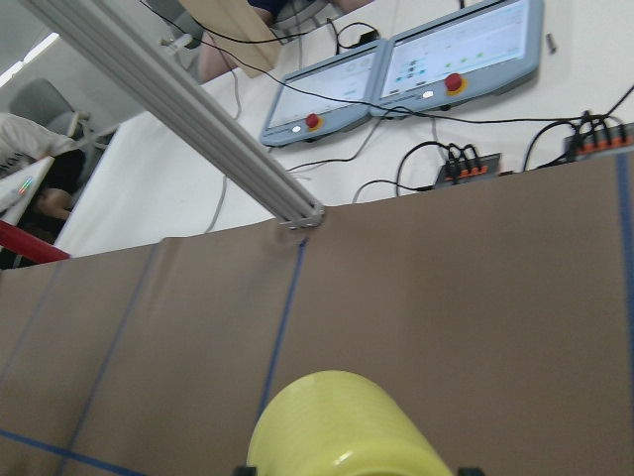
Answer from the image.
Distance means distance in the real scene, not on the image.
dist the spot at (x=197, y=241) to the spot at (x=281, y=309)	28.7 cm.
dist the spot at (x=113, y=337) to the spot at (x=155, y=421)	24.1 cm.
estimated depth of the spot at (x=428, y=175)	74.8 cm.
camera-to-spot at (x=152, y=329) distance	79.6 cm.
